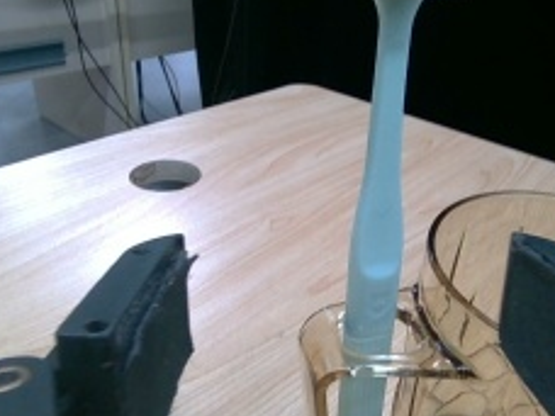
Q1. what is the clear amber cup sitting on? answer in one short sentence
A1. it's sitting on a wooden table.

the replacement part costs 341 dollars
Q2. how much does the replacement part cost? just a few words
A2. 341 dollars

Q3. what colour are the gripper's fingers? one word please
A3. black

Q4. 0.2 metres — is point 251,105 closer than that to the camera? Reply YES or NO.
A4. NO

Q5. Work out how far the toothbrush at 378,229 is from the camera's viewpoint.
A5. roughly 0.110 metres

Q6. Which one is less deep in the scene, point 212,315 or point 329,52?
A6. point 212,315

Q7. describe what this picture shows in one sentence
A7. a robot gripper is positioned around a light blue toothbrush standing in the holder of a clear amber cup on a light wooden table.

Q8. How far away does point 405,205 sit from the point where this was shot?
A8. roughly 0.364 metres

